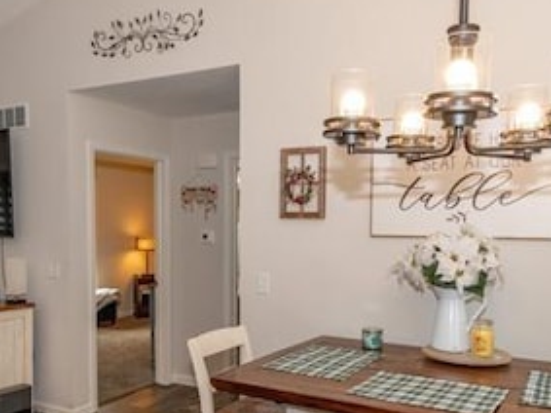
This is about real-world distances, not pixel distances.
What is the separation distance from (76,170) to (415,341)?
2670 millimetres

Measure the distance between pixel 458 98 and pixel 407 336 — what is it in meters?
1.49

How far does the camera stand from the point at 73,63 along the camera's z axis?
4.01 meters

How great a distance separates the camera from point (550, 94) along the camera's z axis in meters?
2.13

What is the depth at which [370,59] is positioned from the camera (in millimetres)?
2884

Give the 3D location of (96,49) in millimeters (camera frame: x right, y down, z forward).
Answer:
(-1204, -1034, 3903)

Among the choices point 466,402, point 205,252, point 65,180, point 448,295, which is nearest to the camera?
point 466,402

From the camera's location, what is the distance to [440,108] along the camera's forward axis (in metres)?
1.65

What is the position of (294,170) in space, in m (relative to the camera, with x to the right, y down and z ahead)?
(0.11, -0.18, 3.08)

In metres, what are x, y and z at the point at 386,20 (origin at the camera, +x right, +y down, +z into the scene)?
(0.56, -0.91, 2.86)

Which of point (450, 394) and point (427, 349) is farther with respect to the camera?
point (427, 349)

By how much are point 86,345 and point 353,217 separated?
7.80 ft

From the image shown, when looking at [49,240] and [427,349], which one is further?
[49,240]

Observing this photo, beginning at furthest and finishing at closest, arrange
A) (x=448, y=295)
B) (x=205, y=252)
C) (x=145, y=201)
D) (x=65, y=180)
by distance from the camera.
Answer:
(x=145, y=201)
(x=205, y=252)
(x=65, y=180)
(x=448, y=295)

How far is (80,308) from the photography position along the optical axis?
4.04 metres

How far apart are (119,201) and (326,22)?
6.04m

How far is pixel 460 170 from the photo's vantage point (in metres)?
2.64

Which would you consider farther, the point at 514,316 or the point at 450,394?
the point at 514,316

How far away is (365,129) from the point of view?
2005 millimetres

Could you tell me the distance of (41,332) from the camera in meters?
4.10

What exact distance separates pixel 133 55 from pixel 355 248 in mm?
1981

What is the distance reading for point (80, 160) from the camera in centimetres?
407

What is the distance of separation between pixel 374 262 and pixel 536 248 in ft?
2.54
